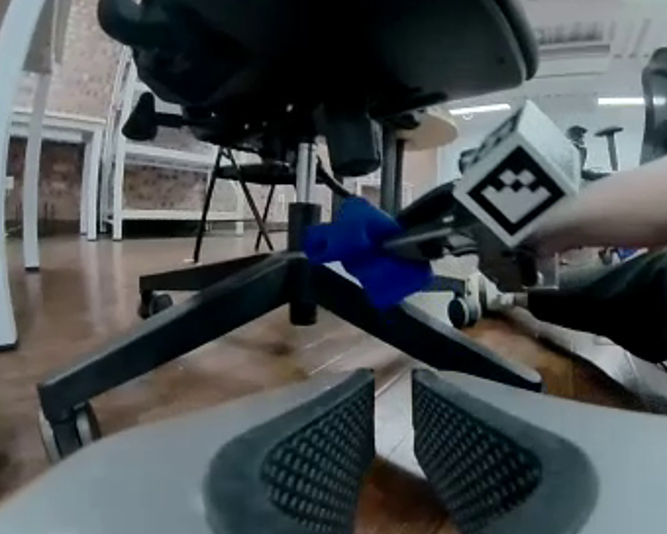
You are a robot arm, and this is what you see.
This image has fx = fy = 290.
Q: Identify whichever of the surface at column 163, row 230 and the surface at column 469, row 24 lies farther from the camera. Return JSON.
A: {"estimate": "surface at column 163, row 230"}
Q: Quick one: depth of the surface at column 591, row 399, in mm? Return JSON.
A: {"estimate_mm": 284}
Q: Need depth of the surface at column 412, row 275 from the camera. (Unit: mm) Return JSON.
A: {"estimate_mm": 301}
Q: how far apart the surface at column 163, row 230 and the surface at column 591, row 399
(Unit: mm) Return JSON.
A: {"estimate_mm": 2905}
Q: What's the depth of the surface at column 391, row 283 in this frame, in mm? Return JSON.
A: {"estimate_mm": 307}
Q: How far off is the surface at column 275, row 146 from whoever took this picture, in mm? Return JSON.
A: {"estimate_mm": 430}
Q: Checking: how far is the surface at column 583, row 36 from my camera right now, in mm? Return JSON.
A: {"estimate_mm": 2426}
Q: How long would a straight line from the surface at column 583, row 36 to the surface at column 275, row 146 be, in mm? Return JSON.
A: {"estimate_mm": 5065}
